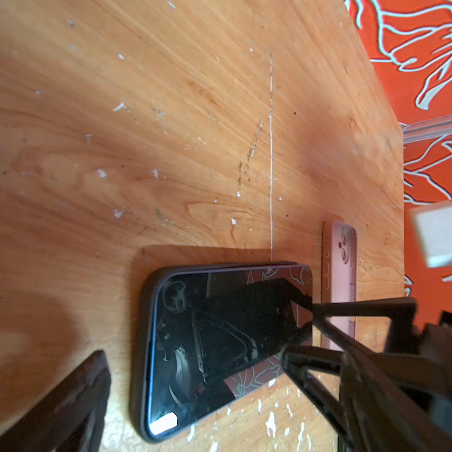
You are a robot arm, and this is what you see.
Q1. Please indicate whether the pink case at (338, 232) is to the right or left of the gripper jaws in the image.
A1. Right

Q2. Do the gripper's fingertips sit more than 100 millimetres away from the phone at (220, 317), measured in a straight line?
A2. No

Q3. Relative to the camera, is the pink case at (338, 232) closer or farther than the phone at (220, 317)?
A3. Farther

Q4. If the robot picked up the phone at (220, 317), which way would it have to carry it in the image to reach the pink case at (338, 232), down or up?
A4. Up

